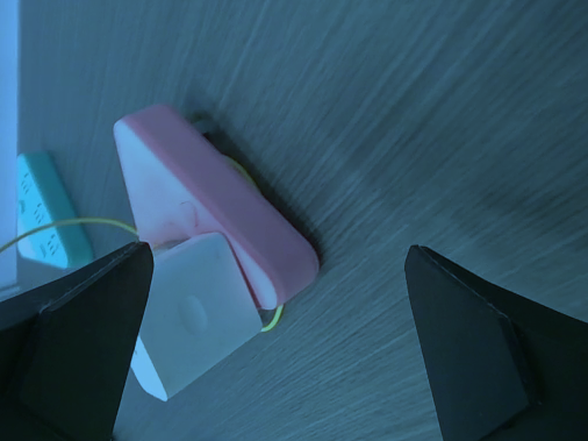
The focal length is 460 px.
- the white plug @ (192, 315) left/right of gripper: left
